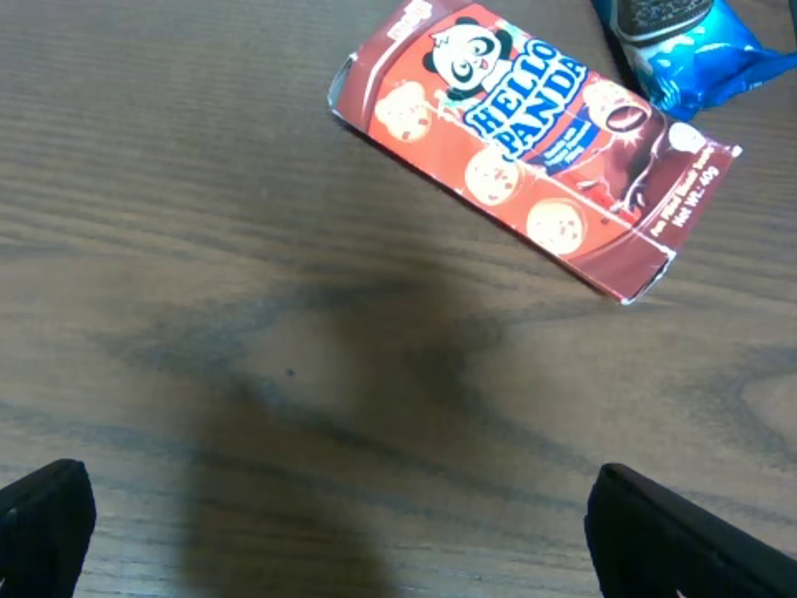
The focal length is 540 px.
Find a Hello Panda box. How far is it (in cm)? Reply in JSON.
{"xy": [555, 150], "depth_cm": 19.7}
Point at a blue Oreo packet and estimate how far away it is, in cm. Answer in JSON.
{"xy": [699, 58], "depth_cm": 22.3}
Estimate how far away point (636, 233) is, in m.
0.187
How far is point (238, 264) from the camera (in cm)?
21.7
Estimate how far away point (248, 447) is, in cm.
19.2
